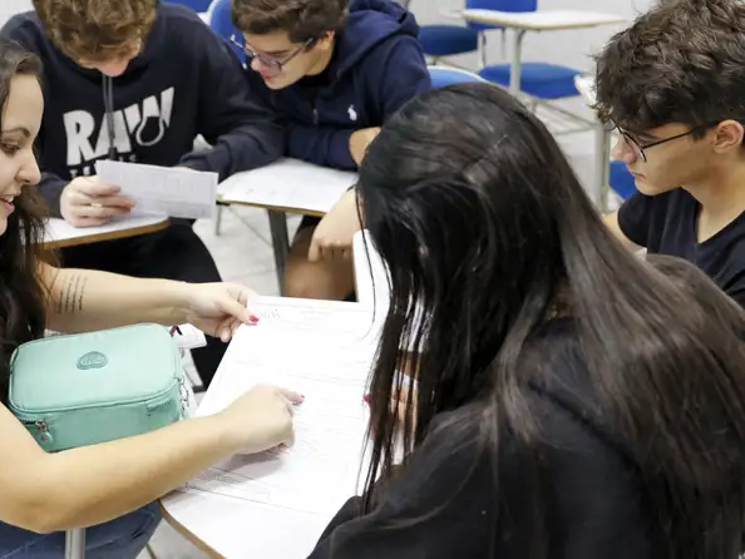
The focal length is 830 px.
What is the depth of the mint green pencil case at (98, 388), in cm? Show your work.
Edges: (8, 405), (184, 369)
Physical size ~ 23.4 cm
Size in pixels = sqrt((184 - 8)**2 + (405 - 369)**2) = 180 px
Distance from the camera = focal length * physical size / size in pixels = 830 * 23.4 / 180 = 107.9 cm
